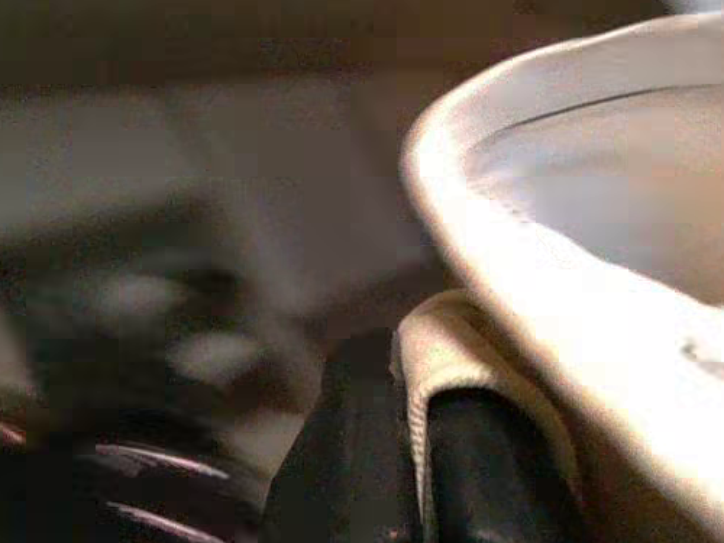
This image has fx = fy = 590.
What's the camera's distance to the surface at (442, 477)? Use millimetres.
Looks like 58 millimetres.
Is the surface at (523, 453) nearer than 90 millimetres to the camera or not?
Yes
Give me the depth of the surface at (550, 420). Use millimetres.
63 millimetres.
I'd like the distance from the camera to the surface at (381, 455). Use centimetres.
Estimated at 5.8 centimetres.
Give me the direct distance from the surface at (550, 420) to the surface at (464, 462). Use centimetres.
About 1.2 centimetres apart.
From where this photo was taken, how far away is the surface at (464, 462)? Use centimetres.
The depth is 5.8 centimetres.
